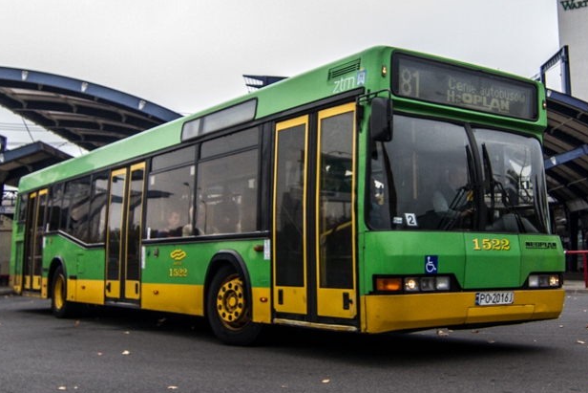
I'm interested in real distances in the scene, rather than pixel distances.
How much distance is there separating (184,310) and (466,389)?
4890mm

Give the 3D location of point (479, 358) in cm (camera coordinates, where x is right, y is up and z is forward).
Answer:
(187, -162, 723)

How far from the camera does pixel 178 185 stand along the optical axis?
9.98 meters

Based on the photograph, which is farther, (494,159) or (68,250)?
(68,250)

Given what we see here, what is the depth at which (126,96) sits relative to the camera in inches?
1015

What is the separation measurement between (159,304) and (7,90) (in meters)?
18.6

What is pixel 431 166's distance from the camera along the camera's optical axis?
6996mm

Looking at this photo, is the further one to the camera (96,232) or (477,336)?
(96,232)

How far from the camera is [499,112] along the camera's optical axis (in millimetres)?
7750

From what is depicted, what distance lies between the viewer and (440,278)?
22.3ft

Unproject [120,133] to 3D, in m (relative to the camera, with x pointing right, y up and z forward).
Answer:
(-7.48, 2.72, 30.75)

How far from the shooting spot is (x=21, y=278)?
15943 mm

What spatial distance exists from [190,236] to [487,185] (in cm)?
408

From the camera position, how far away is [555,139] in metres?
29.2

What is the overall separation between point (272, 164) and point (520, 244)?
2805mm

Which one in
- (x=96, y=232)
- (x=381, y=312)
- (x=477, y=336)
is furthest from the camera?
(x=96, y=232)

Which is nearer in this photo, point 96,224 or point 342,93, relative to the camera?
point 342,93

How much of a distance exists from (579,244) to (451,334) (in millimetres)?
26635

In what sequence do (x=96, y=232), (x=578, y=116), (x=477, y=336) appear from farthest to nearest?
(x=578, y=116), (x=96, y=232), (x=477, y=336)

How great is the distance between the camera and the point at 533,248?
292 inches

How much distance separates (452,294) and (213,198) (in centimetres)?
358

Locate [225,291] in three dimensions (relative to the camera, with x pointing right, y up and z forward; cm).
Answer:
(-84, -116, 879)

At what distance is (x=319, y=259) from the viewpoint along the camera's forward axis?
7230 millimetres
